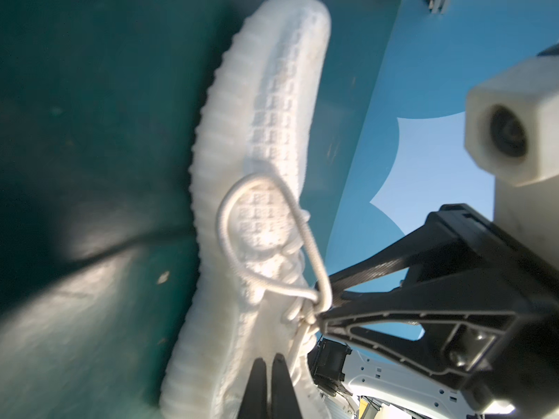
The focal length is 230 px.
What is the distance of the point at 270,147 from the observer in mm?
101

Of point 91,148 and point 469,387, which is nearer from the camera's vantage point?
point 91,148

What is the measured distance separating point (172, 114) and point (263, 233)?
59 mm

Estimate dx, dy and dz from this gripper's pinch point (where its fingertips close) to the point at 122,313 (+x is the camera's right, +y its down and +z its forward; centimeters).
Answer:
(-6.1, -1.6, 0.3)

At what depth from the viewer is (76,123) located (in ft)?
0.208

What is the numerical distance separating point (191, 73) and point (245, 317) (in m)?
0.103

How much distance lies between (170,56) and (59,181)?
0.052 meters

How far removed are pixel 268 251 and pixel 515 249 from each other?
12.6 centimetres

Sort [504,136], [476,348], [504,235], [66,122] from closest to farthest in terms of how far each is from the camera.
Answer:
[66,122], [504,136], [476,348], [504,235]

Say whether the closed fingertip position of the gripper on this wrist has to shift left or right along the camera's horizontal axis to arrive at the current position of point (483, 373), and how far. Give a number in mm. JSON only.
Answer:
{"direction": "right", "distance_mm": 100}

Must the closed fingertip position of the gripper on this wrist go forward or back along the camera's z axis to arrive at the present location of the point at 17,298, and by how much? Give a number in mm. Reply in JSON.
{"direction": "back", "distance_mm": 31}

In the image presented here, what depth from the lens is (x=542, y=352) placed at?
0.326ft

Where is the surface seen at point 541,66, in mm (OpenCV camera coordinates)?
(83, -42, 83)

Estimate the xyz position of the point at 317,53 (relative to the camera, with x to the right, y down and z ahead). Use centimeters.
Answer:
(1.7, -6.8, 11.7)

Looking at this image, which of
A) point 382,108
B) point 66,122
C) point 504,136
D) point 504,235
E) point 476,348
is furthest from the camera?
point 382,108

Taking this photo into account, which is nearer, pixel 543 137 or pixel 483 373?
pixel 543 137

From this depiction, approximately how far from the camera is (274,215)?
110 millimetres

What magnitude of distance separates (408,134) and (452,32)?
203 mm

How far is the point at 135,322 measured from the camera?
3.96 inches

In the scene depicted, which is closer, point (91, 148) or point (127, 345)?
point (91, 148)

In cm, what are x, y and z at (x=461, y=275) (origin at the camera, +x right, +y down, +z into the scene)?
(8.6, 3.0, 11.5)

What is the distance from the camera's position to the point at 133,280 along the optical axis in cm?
9.4

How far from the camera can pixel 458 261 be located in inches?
5.28

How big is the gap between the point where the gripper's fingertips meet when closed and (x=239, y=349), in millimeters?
31

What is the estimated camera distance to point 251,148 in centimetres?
9.8

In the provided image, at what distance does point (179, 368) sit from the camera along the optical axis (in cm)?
12.0

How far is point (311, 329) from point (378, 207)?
61.8cm
